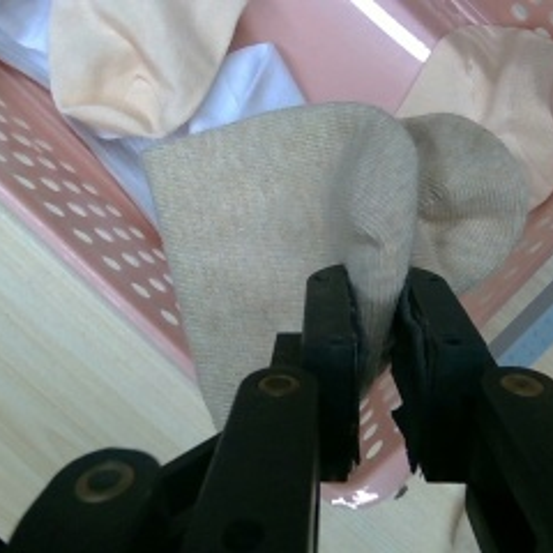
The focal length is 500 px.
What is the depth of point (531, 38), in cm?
22.3
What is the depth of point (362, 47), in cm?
24.7
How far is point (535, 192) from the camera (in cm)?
24.4
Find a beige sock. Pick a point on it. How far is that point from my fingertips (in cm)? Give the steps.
Where the fingertips would meet: at (368, 305), depth ≈ 11.2 cm
Beige sock: at (134, 51), depth ≈ 22.3 cm
Ahead = object depth - fingertip depth = 22.3 - 11.2 = 11.1 cm
Right of the fingertips ≈ -9.6 cm
Down from the fingertips ≈ -10.7 cm
Distance = √(ahead² + right² + down²) = √(11.1² + (-9.6)² + (-10.7)²) = 18.2 cm
